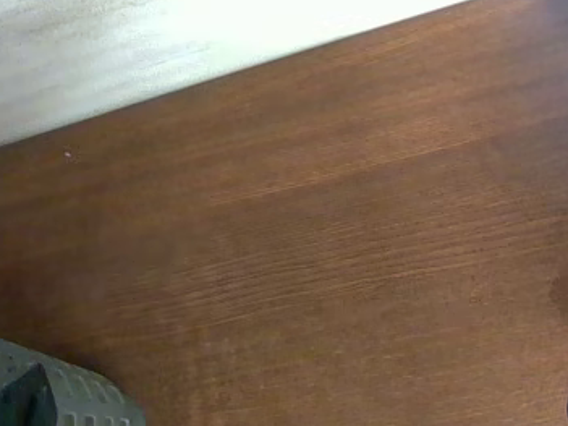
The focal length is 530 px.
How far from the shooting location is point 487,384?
0.371 m

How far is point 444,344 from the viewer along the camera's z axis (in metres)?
0.391

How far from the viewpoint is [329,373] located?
0.410 meters

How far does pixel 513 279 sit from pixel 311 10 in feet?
0.982

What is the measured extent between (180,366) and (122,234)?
14.7 cm

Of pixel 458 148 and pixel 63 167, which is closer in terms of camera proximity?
pixel 458 148

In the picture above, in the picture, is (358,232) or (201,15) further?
(201,15)

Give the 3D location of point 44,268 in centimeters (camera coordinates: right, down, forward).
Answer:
(-23.6, 5.4, 53.4)

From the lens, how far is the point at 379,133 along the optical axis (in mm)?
472

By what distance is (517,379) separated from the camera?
36.7cm

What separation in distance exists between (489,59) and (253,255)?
0.909ft

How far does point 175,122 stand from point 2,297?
24.4 centimetres

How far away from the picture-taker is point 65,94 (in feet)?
1.832

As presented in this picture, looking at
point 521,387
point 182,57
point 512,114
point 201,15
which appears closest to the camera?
point 521,387

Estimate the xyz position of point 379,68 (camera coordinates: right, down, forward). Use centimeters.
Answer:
(9.2, -13.8, 49.7)

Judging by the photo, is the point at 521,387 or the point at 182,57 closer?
the point at 521,387

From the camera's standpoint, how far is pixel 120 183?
54.3 cm

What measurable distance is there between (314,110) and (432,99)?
111mm

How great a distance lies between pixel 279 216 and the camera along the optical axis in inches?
18.63

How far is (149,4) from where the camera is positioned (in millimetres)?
464

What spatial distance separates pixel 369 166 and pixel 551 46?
0.193m

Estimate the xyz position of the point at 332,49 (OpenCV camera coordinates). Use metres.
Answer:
(0.049, -0.164, 0.521)

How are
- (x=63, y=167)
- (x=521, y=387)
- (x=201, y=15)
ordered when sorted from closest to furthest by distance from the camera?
(x=521, y=387) → (x=201, y=15) → (x=63, y=167)
